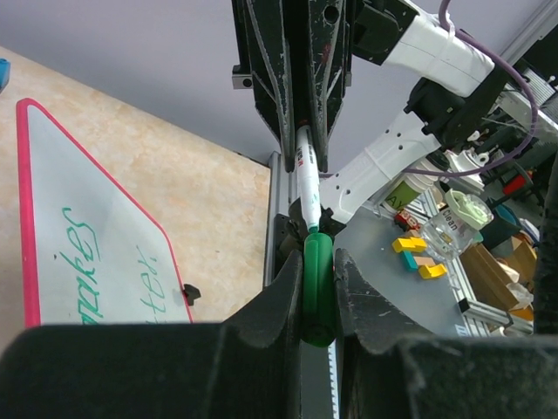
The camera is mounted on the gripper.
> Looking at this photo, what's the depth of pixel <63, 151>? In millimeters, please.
~366 millimeters
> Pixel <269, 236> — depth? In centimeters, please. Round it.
~72 centimeters
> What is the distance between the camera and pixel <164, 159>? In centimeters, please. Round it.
~72 centimeters
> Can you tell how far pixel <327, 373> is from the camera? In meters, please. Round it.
~0.57 meters
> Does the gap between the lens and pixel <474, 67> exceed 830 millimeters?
No
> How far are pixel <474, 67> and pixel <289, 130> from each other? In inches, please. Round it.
~14 inches
